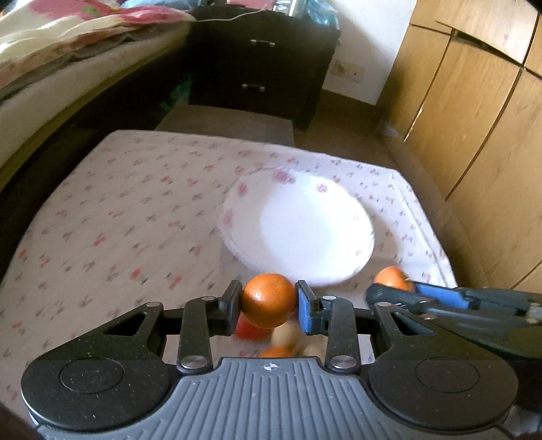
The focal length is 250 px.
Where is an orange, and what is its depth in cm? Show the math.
Location: (270, 295)
Edges: (269, 273), (269, 328)
Apparent size = 328 - 273 = 55 px
Real size ≈ 3.1 cm
Distance from the camera = focal length * real size / apparent size = 250 * 3.1 / 55 = 14.1 cm
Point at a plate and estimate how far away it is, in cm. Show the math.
Location: (296, 225)
Edges: (223, 207), (373, 246)
Apparent size = sqrt((373 - 223)^2 + (246 - 207)^2) = 155 px
Real size ≈ 17.5 cm
Distance from the camera = focal length * real size / apparent size = 250 * 17.5 / 155 = 28.2 cm
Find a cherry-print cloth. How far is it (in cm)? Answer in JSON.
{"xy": [127, 234], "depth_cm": 25.1}
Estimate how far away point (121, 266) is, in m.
0.23
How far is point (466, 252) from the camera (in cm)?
64.1
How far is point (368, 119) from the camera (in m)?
1.34
